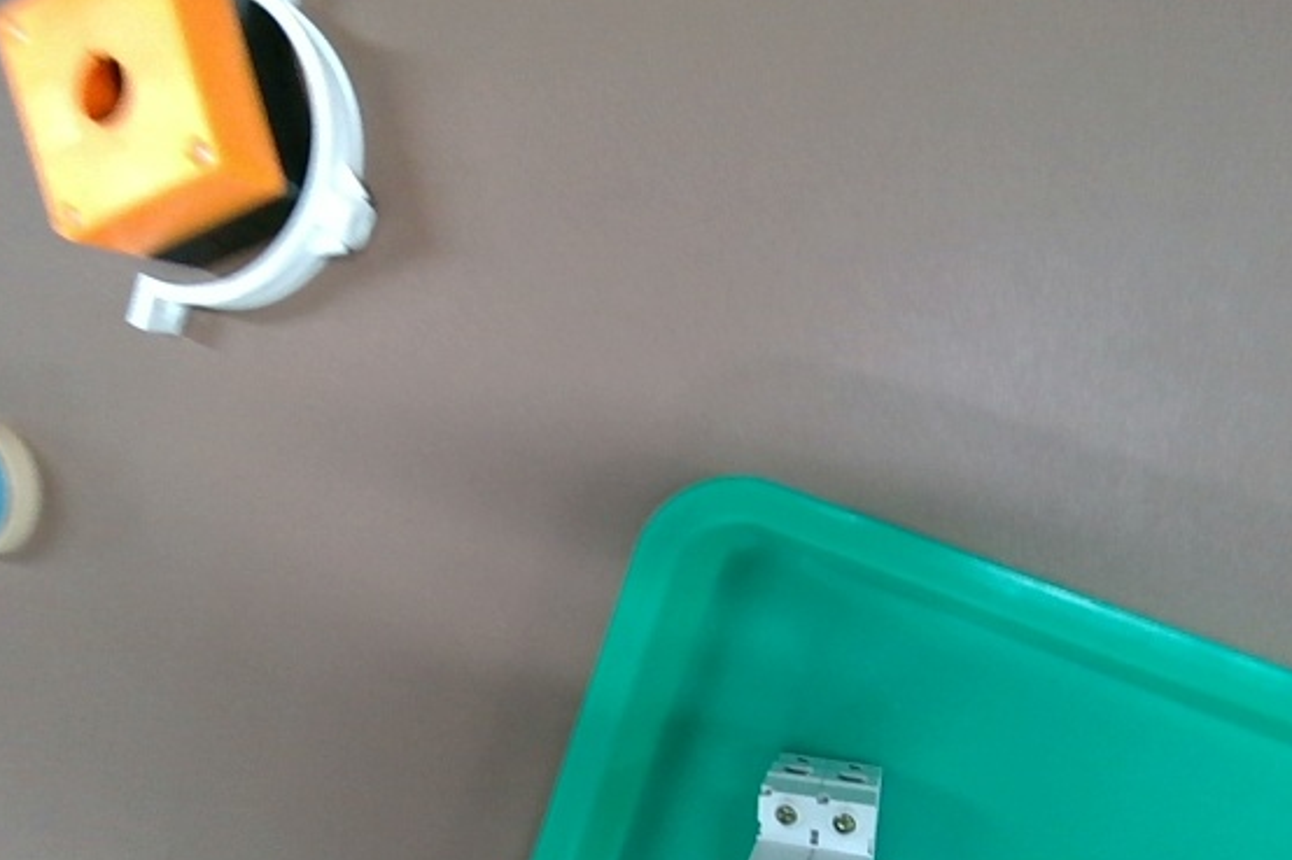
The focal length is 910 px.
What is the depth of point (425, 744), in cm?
36.6
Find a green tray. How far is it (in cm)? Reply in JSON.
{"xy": [1136, 814], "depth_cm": 29.0}
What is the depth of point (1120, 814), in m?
0.292
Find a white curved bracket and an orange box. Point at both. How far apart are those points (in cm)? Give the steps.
White curved bracket: at (332, 220), depth ≈ 33.2 cm
Orange box: at (136, 92), depth ≈ 29.1 cm
Gap in the image plane ≈ 5.7 cm
Depth gap = 33.2 - 29.1 = 4.1 cm
Total distance = sqrt(gap in the image plane^2 + depth gap^2) = sqrt(5.7^2 + 4.1^2) = 7.0 cm
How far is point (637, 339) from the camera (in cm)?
32.0
